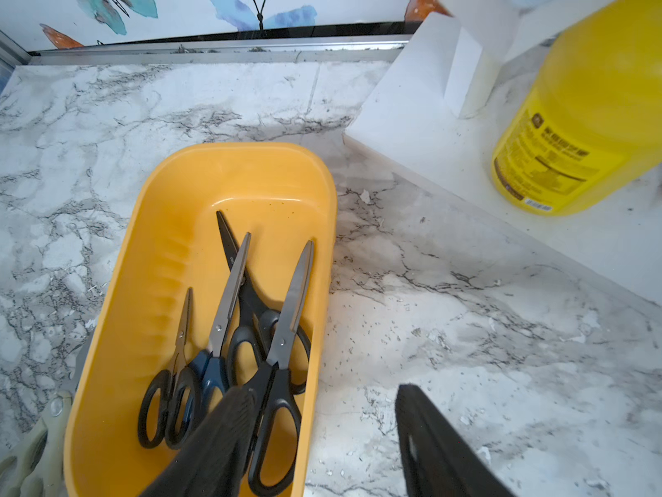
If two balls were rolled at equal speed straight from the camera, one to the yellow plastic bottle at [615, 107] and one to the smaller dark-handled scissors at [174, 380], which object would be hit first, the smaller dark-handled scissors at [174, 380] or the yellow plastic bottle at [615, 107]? The yellow plastic bottle.
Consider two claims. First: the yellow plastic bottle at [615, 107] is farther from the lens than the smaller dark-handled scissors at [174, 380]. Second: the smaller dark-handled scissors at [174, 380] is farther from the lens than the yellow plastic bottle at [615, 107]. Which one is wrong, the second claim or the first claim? The first claim.
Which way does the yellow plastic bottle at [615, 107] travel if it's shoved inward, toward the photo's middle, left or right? Left.
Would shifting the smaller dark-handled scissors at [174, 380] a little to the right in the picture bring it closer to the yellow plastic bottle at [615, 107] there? Yes.
